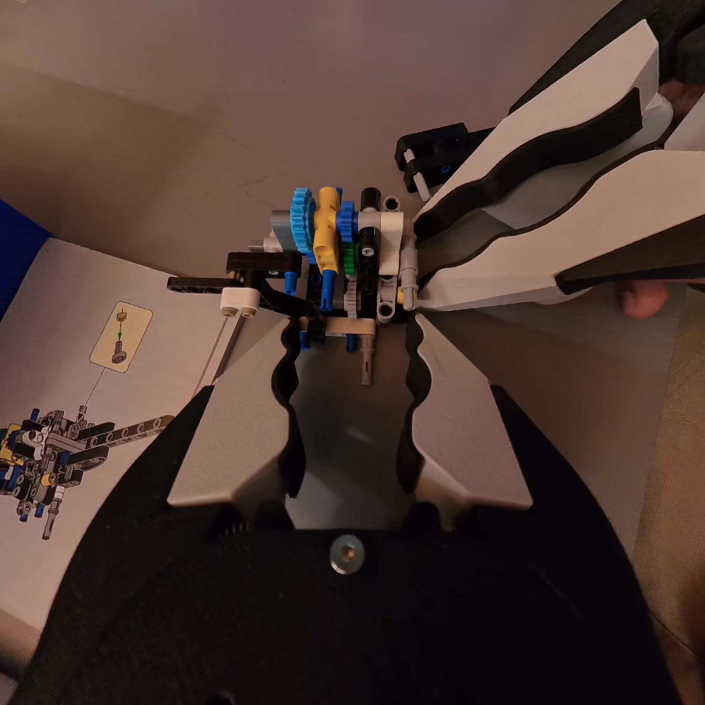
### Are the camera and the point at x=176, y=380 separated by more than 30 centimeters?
No.

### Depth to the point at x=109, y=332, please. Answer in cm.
16 centimeters.

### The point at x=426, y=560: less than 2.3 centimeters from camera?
No.

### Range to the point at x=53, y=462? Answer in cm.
14 centimeters.

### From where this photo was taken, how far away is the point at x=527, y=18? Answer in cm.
19 centimeters.

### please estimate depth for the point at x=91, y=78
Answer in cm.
20 centimeters.

